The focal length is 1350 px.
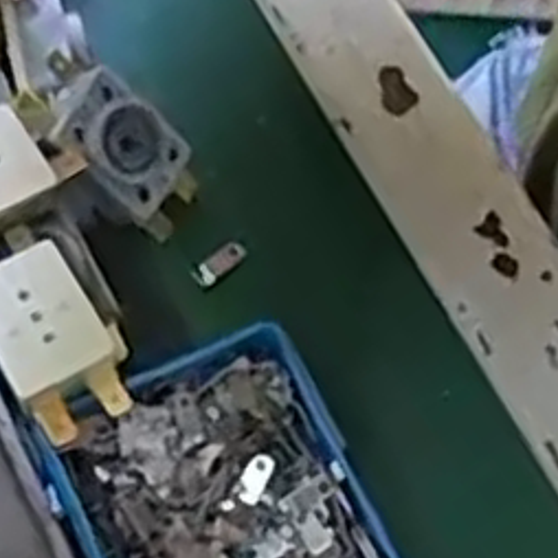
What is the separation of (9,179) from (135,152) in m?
0.04

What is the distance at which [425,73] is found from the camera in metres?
0.42

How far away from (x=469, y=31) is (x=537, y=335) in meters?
0.97

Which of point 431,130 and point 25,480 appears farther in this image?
point 431,130

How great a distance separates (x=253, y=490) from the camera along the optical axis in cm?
34.7

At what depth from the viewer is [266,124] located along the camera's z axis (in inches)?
16.36

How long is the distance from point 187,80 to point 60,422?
12.5 centimetres

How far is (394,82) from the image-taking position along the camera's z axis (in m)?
0.42

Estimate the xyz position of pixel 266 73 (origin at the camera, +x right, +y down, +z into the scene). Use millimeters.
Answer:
(-4, -64, 426)

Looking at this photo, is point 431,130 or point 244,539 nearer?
point 244,539

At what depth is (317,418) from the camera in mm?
349

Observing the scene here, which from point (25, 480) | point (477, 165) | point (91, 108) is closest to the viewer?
point (25, 480)

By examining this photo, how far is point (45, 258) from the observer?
1.138 ft

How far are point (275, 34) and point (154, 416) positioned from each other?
0.14 meters

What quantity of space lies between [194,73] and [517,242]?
109mm

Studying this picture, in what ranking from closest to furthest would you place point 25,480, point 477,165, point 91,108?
point 25,480, point 91,108, point 477,165

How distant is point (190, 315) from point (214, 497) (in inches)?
2.39

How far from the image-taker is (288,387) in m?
0.35

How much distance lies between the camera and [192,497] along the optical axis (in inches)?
13.60

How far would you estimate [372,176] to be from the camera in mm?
406

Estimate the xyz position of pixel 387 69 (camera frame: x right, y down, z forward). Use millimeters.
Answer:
(33, -64, 418)

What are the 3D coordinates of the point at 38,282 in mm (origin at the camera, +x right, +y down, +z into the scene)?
(-62, 1, 343)

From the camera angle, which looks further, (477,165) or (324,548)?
(477,165)
